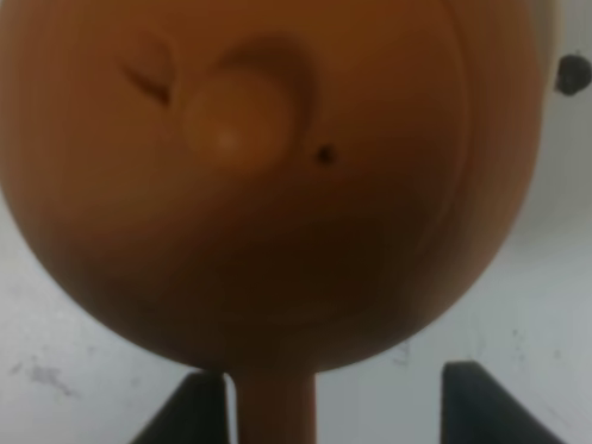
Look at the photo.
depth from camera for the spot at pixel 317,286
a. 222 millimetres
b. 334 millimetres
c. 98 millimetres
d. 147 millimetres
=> c. 98 millimetres
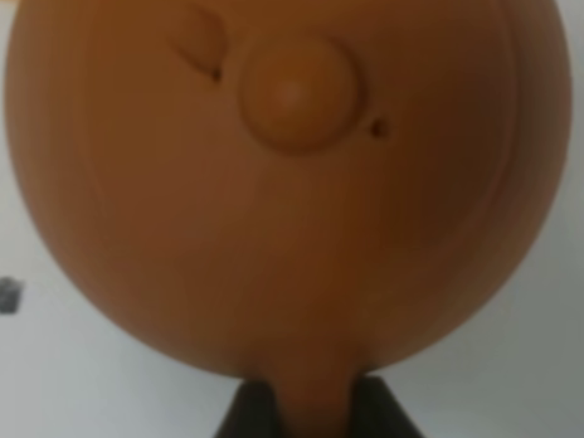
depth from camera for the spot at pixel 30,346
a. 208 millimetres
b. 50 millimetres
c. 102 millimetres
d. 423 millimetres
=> a. 208 millimetres
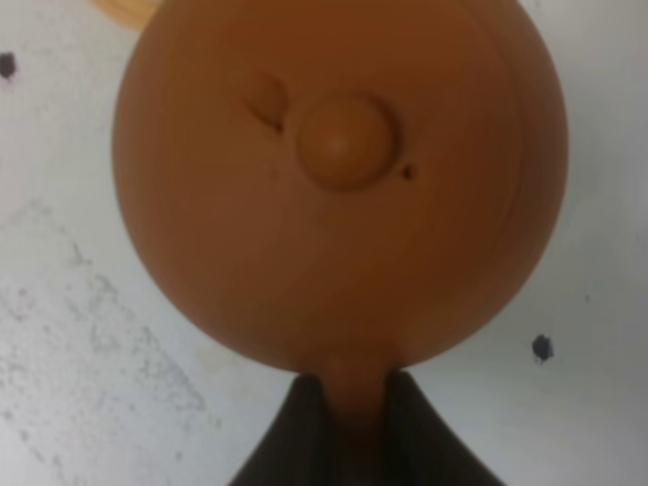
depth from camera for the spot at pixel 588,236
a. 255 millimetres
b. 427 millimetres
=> a. 255 millimetres
